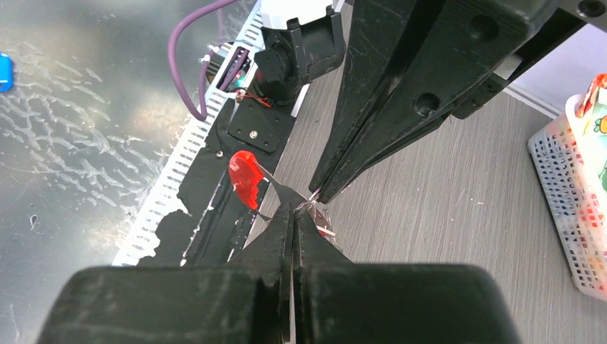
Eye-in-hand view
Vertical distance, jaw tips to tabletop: 10.0 inches.
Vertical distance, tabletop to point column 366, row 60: 12.3 inches.
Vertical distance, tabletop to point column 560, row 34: 13.4 inches.
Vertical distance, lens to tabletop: 15.7 inches.
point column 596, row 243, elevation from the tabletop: 2.6 inches.
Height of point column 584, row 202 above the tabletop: 2.9 inches.
